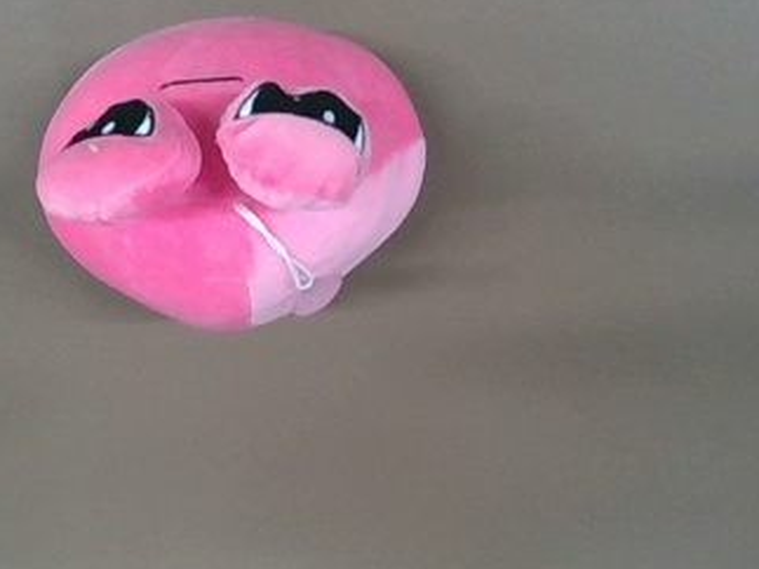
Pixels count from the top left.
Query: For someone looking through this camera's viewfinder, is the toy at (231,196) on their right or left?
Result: left
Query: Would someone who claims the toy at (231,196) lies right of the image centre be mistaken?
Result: yes
